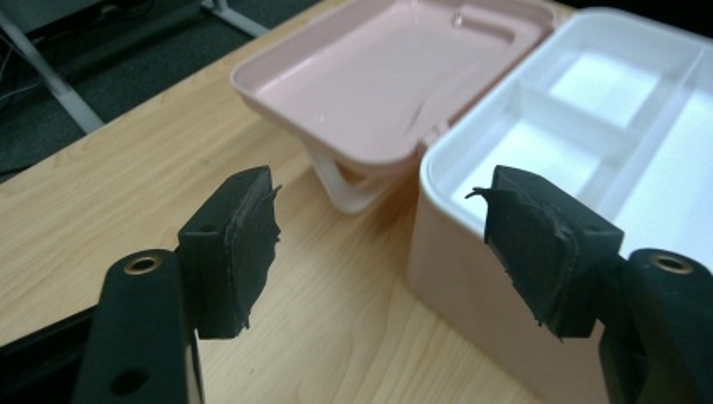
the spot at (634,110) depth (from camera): 23.7 centimeters
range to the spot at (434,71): 27.9 centimeters
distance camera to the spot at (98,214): 32.5 centimeters
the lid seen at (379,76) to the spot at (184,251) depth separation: 21.3 centimeters
